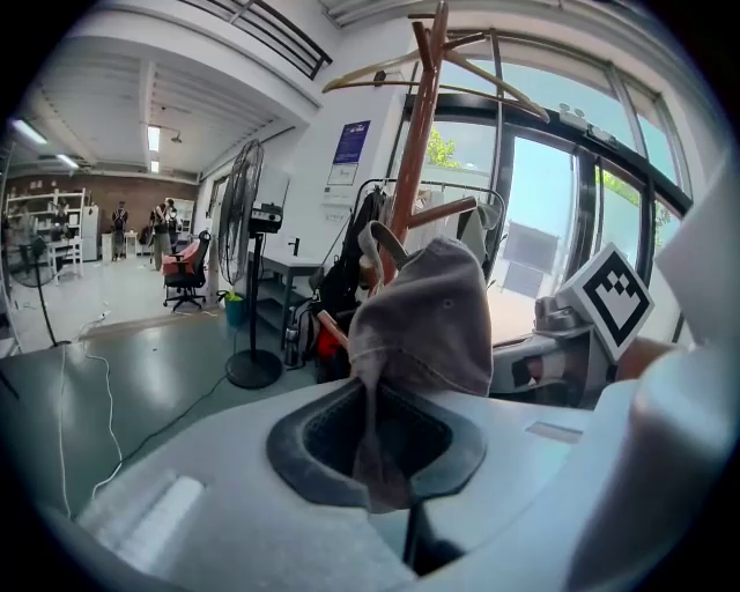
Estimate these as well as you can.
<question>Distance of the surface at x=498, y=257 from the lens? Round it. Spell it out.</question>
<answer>four feet</answer>
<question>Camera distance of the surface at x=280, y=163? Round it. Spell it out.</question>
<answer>six feet</answer>
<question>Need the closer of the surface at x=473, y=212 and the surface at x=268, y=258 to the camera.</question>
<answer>the surface at x=473, y=212</answer>
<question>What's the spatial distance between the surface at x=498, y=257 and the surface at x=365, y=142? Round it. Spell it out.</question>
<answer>five feet</answer>
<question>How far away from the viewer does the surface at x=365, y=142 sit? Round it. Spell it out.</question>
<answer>four feet</answer>
